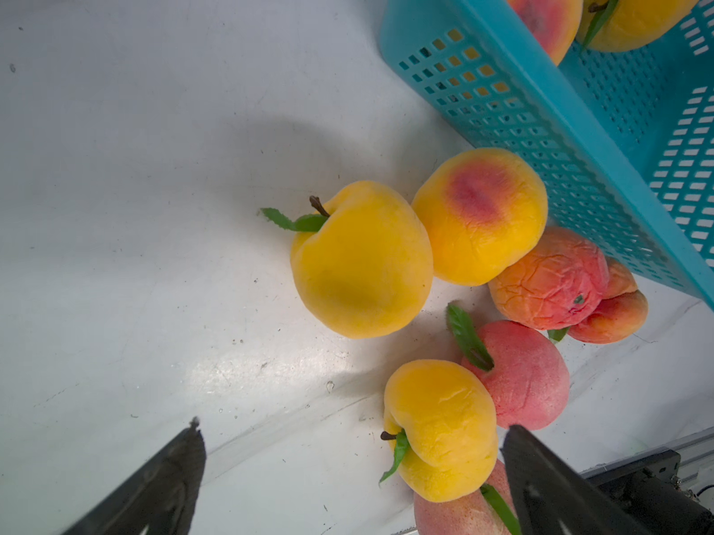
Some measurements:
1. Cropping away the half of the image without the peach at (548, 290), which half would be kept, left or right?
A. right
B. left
A
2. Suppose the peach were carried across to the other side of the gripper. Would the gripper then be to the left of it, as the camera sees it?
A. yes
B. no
B
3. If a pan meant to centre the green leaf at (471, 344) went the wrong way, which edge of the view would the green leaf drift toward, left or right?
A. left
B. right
B
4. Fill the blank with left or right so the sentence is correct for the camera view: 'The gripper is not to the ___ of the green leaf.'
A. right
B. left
A
